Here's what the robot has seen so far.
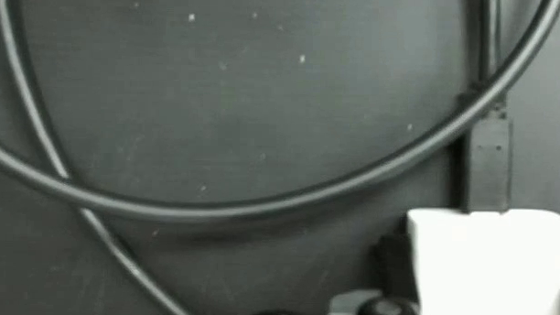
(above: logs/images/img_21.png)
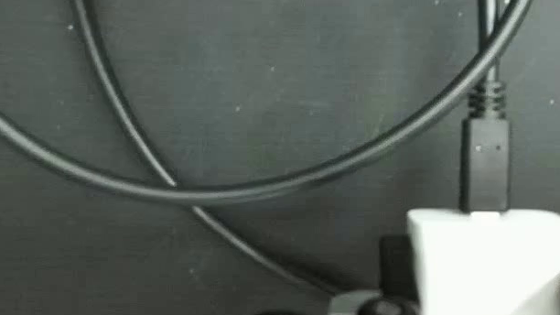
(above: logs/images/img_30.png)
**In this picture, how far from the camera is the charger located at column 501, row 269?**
14.5 cm

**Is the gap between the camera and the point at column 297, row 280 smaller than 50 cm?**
yep

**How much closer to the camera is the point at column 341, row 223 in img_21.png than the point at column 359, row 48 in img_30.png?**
4.0 cm

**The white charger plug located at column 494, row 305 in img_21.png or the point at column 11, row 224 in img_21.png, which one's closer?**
the white charger plug located at column 494, row 305 in img_21.png

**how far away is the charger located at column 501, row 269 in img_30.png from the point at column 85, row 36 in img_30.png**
14.9 cm

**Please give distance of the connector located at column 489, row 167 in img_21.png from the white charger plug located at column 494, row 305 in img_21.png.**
3.6 cm

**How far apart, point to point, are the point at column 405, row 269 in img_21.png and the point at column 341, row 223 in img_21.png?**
3.7 cm

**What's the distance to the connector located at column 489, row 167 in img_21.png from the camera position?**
16.5 cm

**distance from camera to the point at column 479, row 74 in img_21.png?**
17.0 cm

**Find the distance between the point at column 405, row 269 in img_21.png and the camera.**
14.2 cm

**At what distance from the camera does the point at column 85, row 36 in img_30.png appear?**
22.4 cm

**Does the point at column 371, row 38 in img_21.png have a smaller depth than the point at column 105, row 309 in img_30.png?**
yep

